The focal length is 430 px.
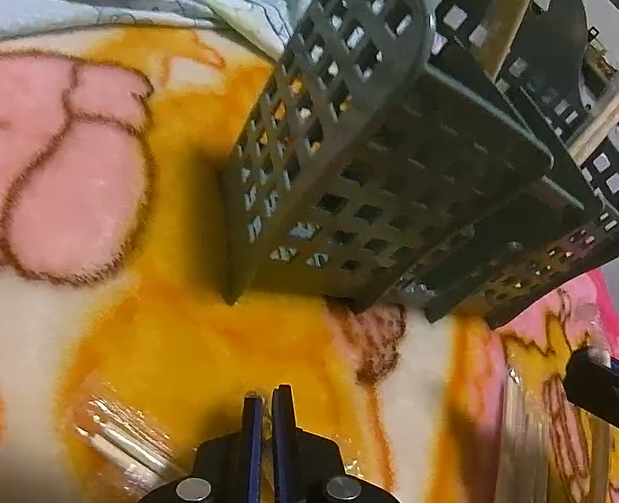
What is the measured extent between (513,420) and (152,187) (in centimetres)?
21.8

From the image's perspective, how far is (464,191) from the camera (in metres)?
0.13

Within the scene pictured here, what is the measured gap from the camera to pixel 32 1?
0.18m

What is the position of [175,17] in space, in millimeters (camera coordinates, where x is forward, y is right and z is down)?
(243, -82, -156)

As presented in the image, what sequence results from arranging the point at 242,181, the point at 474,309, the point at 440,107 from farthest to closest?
the point at 474,309 > the point at 242,181 > the point at 440,107

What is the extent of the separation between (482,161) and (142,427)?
0.13 m

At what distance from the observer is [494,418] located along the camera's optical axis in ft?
0.66

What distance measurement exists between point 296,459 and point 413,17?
10.2 cm

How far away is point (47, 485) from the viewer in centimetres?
9.0

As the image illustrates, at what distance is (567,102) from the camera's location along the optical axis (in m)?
0.19

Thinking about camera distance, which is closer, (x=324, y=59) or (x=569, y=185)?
(x=324, y=59)

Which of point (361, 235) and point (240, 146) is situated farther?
point (240, 146)

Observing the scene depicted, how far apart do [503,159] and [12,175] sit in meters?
0.17

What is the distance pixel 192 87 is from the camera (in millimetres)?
216

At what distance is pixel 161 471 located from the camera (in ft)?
0.35

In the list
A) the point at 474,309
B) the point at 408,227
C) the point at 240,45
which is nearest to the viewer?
the point at 408,227

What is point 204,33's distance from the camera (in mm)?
255

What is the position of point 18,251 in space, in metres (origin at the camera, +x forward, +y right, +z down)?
(0.121, -0.097, -0.003)

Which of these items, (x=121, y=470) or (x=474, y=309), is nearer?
(x=121, y=470)

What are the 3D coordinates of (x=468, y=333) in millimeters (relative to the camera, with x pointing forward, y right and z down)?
(225, 89, 43)

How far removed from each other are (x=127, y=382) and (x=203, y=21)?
0.798 ft

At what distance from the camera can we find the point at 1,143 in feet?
0.45

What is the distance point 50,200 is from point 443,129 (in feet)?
0.44
